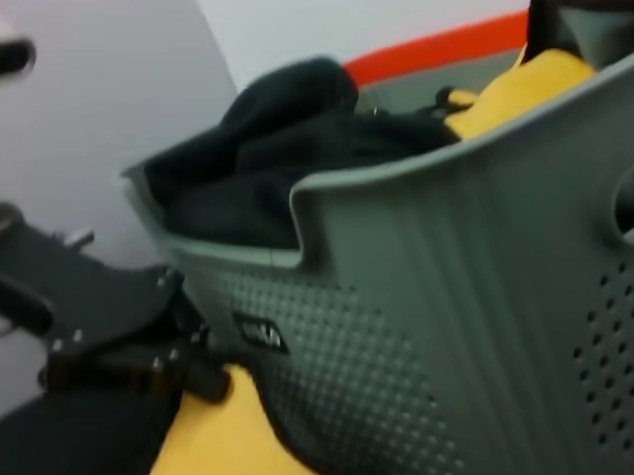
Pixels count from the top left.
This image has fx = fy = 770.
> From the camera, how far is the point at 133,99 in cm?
~70.4 centimetres
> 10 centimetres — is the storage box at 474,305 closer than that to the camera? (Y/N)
N
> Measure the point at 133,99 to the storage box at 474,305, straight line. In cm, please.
~52.4 centimetres
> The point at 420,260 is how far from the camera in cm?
~25.1 centimetres
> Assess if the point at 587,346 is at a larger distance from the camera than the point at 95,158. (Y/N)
N
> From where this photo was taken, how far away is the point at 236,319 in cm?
~37.6 centimetres
